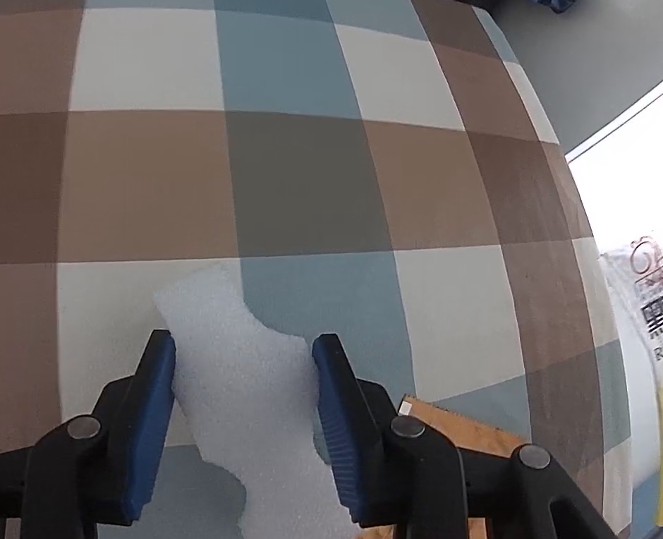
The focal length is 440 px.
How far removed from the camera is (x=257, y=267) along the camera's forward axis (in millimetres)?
153

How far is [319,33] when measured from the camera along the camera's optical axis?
19.8 centimetres

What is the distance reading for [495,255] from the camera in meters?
0.20

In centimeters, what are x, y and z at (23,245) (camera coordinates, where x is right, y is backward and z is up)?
(-10.3, -12.0, 0.7)

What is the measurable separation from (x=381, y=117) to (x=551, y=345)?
0.14 m

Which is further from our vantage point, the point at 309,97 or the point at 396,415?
the point at 309,97

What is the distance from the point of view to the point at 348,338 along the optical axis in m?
0.16

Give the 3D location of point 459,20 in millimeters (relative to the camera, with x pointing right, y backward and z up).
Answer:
(96, -254, 165)

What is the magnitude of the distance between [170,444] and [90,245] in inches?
2.84

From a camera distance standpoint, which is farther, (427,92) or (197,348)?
(427,92)

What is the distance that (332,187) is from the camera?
174 mm

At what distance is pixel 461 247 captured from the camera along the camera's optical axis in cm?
19.3

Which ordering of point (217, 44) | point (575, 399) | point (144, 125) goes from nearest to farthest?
1. point (144, 125)
2. point (217, 44)
3. point (575, 399)

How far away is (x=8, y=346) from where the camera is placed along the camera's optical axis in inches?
4.33

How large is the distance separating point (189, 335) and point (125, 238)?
0.05 metres

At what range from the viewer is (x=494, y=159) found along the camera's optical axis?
0.22 metres

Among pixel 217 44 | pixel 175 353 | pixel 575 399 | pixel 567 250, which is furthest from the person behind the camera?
pixel 567 250

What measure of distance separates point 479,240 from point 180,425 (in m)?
0.15

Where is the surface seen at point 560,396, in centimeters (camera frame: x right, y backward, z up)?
(12.0, -19.5, -6.5)

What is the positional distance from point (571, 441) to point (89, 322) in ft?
0.76

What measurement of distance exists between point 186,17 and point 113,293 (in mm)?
134

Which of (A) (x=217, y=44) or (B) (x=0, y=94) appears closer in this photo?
(B) (x=0, y=94)

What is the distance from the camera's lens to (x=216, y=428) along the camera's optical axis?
0.11 m
